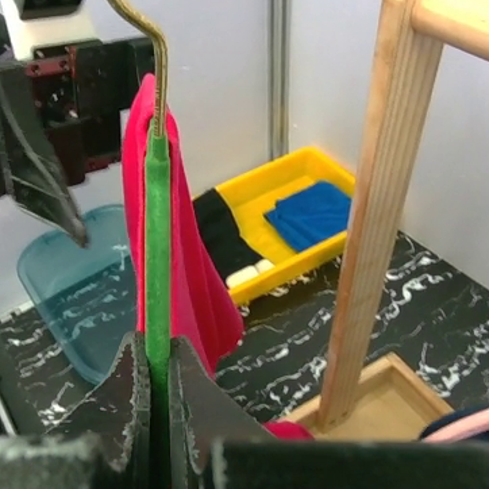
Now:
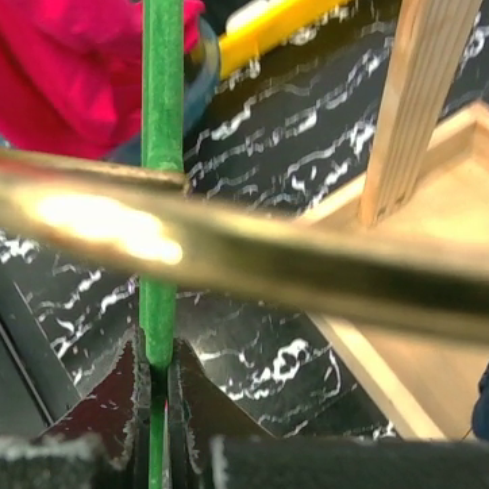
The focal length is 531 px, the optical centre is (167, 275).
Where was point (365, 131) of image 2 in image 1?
[321, 363]
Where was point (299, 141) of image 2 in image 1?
[275, 365]
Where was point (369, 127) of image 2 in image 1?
[323, 361]
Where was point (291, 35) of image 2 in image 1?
[270, 291]
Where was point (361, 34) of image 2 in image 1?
[318, 295]
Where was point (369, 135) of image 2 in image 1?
[324, 366]
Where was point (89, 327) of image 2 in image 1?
out of view
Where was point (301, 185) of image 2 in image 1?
[277, 398]
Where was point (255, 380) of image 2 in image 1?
out of view
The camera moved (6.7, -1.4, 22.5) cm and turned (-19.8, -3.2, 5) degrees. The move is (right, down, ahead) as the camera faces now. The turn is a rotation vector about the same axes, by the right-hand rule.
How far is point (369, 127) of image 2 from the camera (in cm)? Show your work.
Match in image 1: (323, 361)
Lens distortion: small
With the camera's turn undone = (323, 361) rotated by (19.8, 3.2, -5) degrees = (356, 160)
Disparity in y = 160 - 127 = 33 px
Pixels from centre = 160 - 275 = -115 px
Depth = (focal length · move down - pixels from centre · move ahead) / disparity = (531 · (-1.4) - (-115) · 22.5) / 33 = (-743.4 - (-2587.5)) / 33 = 1844.1 / 33 = 55.9 cm
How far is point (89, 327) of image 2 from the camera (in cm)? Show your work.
Match in image 1: out of view, so can't triangulate
Depth ≈ 54.4 cm
